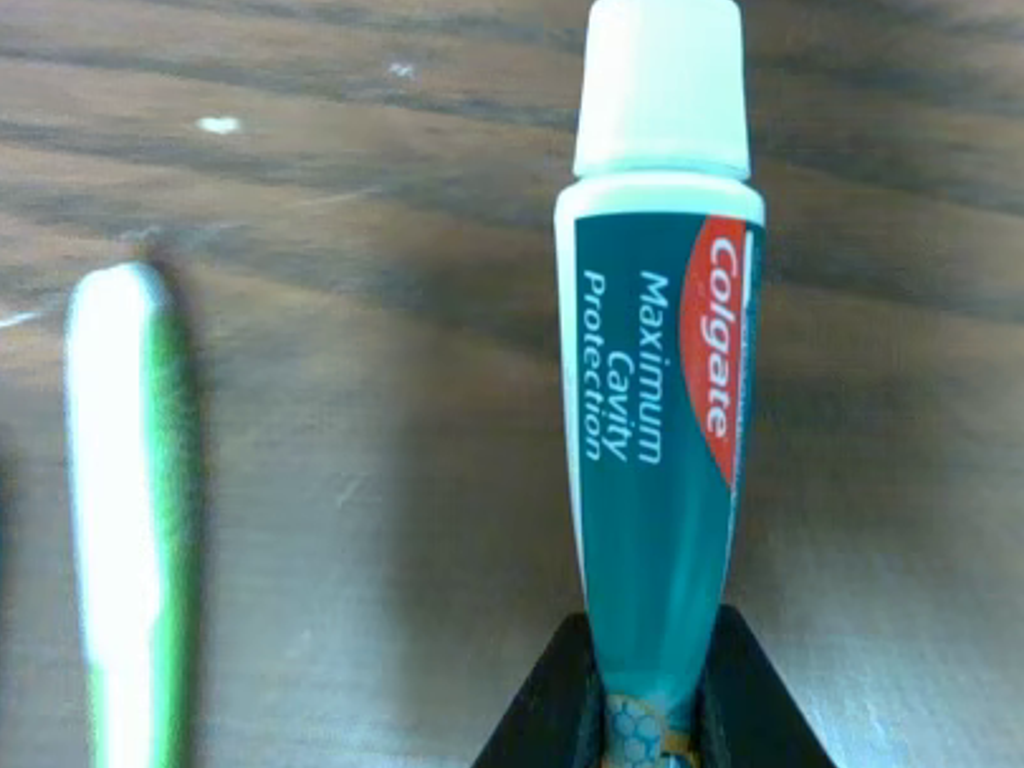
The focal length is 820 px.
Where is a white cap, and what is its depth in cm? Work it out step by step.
Position in the image: (661, 99)
Opposite edges: (586, 80), (743, 82)
Size in pixels = sqrt((743 - 586)**2 + (82 - 80)**2) = 157 px
Actual size ~ 1.6 cm
Depth = focal length * actual size / size in pixels = 820 * 1.6 / 157 = 8.4 cm
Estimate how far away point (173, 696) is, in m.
0.11
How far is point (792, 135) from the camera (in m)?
0.11
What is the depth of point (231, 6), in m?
0.12
